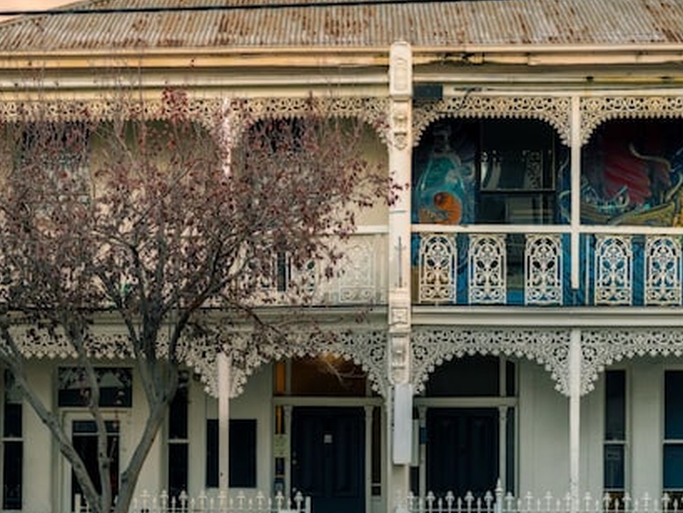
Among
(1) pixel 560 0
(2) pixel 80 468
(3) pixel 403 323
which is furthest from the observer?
(1) pixel 560 0

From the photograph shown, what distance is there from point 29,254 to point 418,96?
5.99 meters

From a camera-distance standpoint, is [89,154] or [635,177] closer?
[89,154]

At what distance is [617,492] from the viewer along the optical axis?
2009 cm

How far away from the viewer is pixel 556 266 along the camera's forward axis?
18855 millimetres

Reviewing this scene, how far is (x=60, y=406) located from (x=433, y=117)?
6.61 meters

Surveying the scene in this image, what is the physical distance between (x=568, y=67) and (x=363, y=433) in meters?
5.73

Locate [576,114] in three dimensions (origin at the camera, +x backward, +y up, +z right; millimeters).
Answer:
(-18599, 1750, 2904)

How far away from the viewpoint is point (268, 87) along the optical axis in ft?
61.2

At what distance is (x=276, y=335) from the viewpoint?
17.2 m

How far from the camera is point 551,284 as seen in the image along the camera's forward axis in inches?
741

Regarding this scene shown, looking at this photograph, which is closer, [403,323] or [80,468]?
[80,468]

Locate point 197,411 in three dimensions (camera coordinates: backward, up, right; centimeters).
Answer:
(-2071, -210, -194)

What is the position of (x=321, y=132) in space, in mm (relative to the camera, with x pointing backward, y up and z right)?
(-17041, 1388, -223)

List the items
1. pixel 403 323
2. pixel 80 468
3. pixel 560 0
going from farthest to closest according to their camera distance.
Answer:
pixel 560 0 > pixel 403 323 > pixel 80 468

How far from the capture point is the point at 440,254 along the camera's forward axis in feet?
62.4

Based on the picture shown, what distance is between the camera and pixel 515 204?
20.5 metres

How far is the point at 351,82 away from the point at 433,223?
250 cm

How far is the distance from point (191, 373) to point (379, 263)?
3.26m

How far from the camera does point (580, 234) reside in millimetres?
18819

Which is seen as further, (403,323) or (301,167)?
(403,323)

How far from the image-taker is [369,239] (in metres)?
19.1

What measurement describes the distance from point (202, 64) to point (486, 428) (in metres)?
6.23
